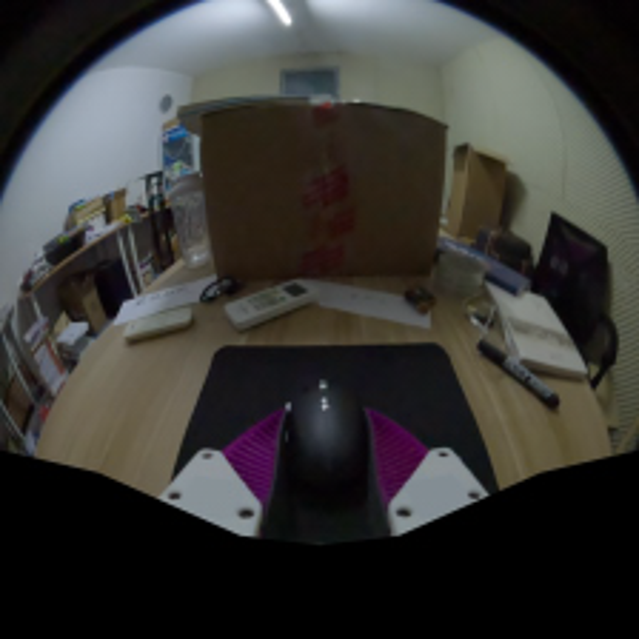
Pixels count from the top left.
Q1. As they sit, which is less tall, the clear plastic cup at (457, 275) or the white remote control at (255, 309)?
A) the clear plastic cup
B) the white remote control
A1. B) the white remote control

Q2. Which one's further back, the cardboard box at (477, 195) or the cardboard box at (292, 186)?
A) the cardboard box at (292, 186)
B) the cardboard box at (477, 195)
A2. B) the cardboard box at (477, 195)

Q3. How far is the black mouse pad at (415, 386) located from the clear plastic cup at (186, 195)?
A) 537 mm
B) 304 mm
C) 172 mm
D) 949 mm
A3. A) 537 mm

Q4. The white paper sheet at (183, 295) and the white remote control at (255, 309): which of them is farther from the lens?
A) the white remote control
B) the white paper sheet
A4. B) the white paper sheet

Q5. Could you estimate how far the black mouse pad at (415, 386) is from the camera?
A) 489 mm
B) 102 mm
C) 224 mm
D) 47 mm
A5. C) 224 mm

